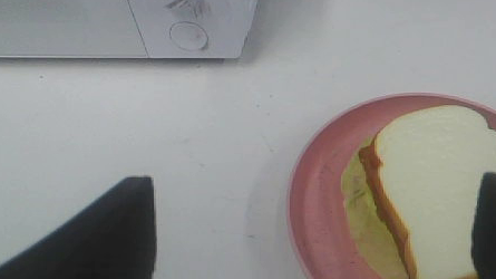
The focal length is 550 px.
Question: Looking at this photo, what's the depth of the sandwich near [438, 198]?
Answer: 37.7 cm.

Question: tool tip to the pink plate near [321, 237], in tool frame
Answer: Right: 1.0 cm, down: 19.1 cm and forward: 24.0 cm.

Question: Find the left/right offset of the sandwich near [438, 198] relative to the tips of the gripper.
Answer: Right: 8.8 cm.

